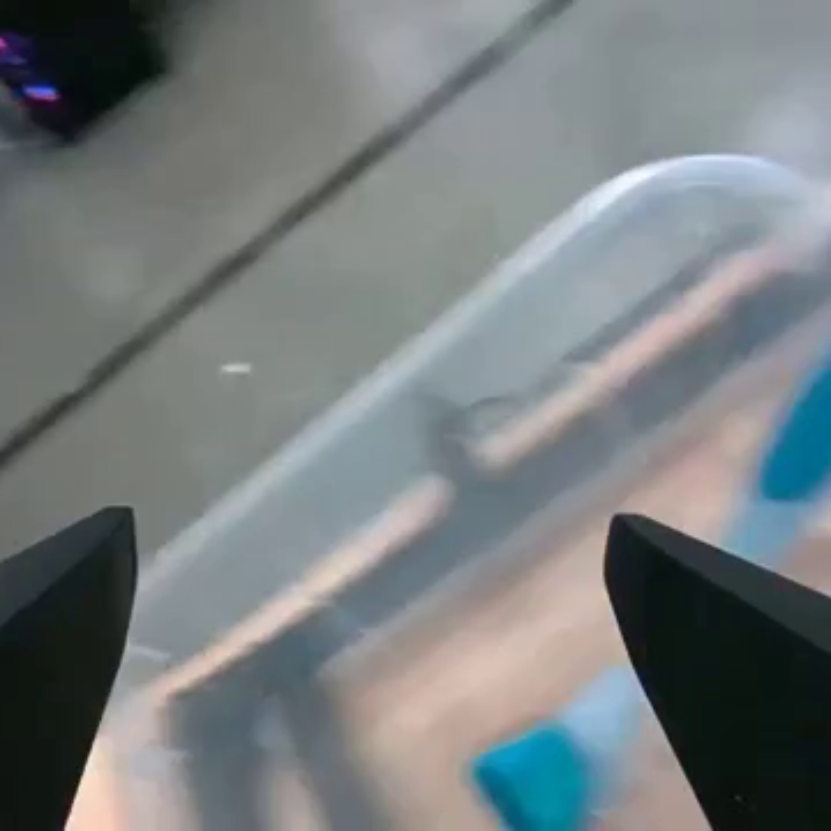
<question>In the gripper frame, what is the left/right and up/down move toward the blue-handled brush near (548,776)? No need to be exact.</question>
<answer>Right: 7 centimetres, down: 14 centimetres</answer>
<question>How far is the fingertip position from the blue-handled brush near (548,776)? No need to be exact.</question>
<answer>Around 19 centimetres</answer>
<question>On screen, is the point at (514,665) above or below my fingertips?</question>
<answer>Below</answer>
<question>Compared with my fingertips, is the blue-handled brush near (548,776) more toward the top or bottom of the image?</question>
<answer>Bottom</answer>
